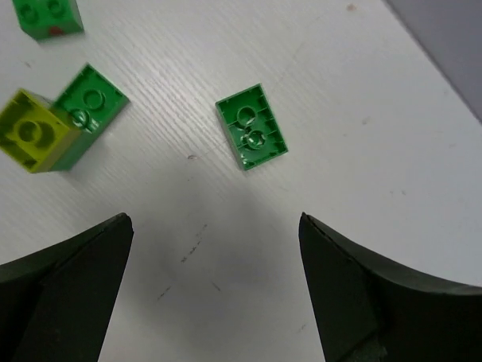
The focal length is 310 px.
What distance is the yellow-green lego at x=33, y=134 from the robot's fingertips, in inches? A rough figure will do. Roughly 4in.
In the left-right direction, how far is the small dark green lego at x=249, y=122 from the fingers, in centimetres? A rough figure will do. 2cm to the right to line up with the small dark green lego at x=249, y=122.
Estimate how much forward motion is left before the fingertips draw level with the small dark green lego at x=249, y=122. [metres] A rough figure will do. The small dark green lego at x=249, y=122 is 0.08m ahead.
